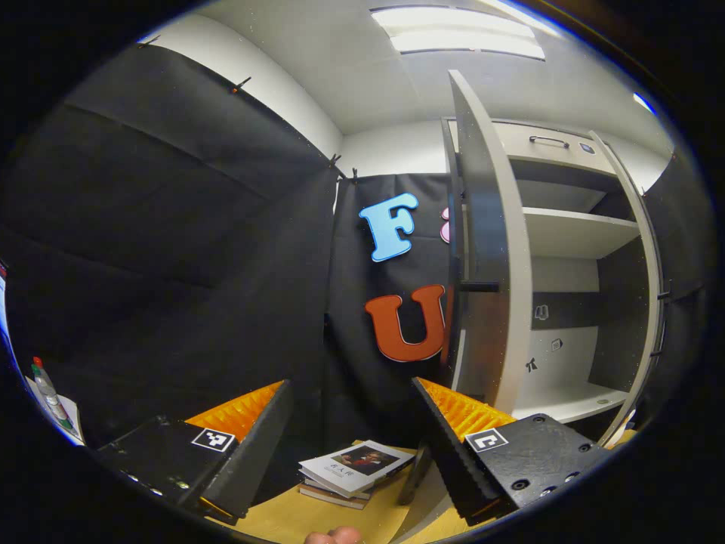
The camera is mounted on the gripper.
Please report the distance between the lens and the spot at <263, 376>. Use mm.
620 millimeters
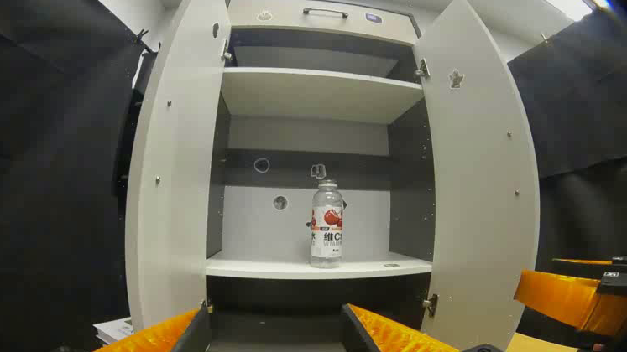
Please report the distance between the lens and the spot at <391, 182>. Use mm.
761 millimeters
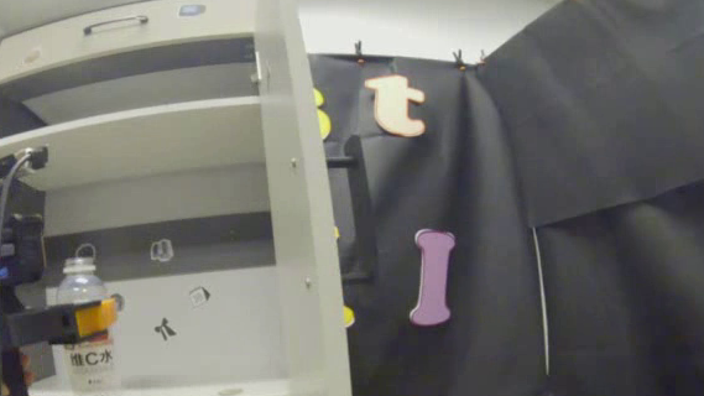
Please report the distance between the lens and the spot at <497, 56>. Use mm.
1275 millimeters
